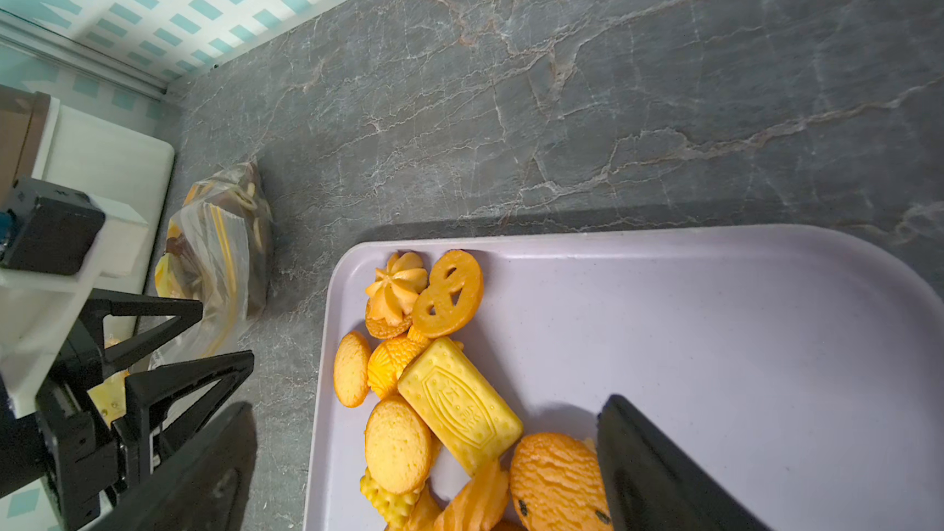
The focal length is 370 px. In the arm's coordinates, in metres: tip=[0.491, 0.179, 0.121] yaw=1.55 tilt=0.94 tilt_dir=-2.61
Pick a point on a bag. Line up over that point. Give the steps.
Bag: at (212, 266)
Where the gripper would land: (550, 391)
Gap right in the picture ≈ -0.216 m
Gap up in the picture ≈ 0.068 m
Picture right, in the arm's axes = (cos(yaw), sin(yaw)) = (cos(1.55), sin(1.55)) = (0.021, 1.000)
Picture up, in the arm's axes = (-sin(yaw), cos(yaw)) = (-1.000, 0.021)
Move = gap right · picture right + gap up · picture up = -0.216 · (0.021, 1.000) + 0.068 · (-1.000, 0.021) = (-0.073, -0.215) m
Target = tip + move = (0.491, 0.179) + (-0.073, -0.215) = (0.418, -0.036) m
Distance to move = √((-0.073)² + (-0.215)²) = 0.227 m
Lined up to begin with (within 0.02 m)? 0.227 ≥ 0.02, so no
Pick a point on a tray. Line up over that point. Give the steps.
Tray: at (776, 339)
Where the gripper would land: (550, 391)
Gap right in the picture ≈ 0.084 m
Gap up in the picture ≈ 0.023 m
Picture right, in the arm's axes = (cos(yaw), sin(yaw)) = (cos(1.55), sin(1.55)) = (0.021, 1.000)
Picture up, in the arm's axes = (-sin(yaw), cos(yaw)) = (-1.000, 0.021)
Move = gap right · picture right + gap up · picture up = 0.084 · (0.021, 1.000) + 0.023 · (-1.000, 0.021) = (-0.021, 0.084) m
Target = tip + move = (0.491, 0.179) + (-0.021, 0.084) = (0.470, 0.263) m
Distance to move = √((-0.021)² + 0.084²) = 0.087 m
Lined up to begin with (within 0.02 m)? 0.087 ≥ 0.02, so no
